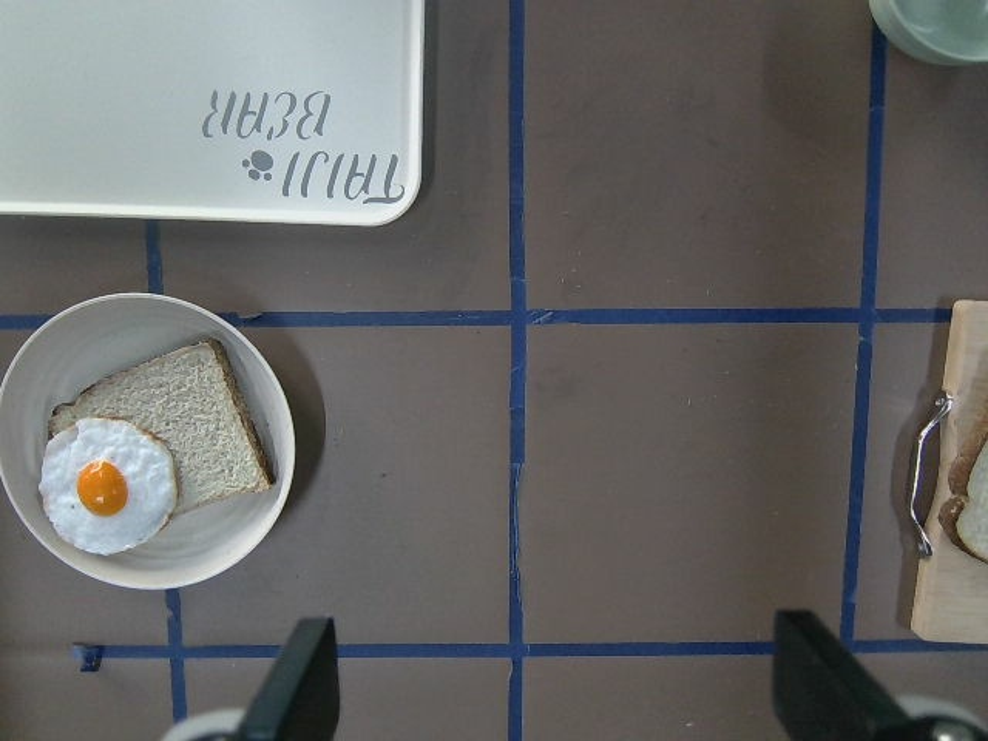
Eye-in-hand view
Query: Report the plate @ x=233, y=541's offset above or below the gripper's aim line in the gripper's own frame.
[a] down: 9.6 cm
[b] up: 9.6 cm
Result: a
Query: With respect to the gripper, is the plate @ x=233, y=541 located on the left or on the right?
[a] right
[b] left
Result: b
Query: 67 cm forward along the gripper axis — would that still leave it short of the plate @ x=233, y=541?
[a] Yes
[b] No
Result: b
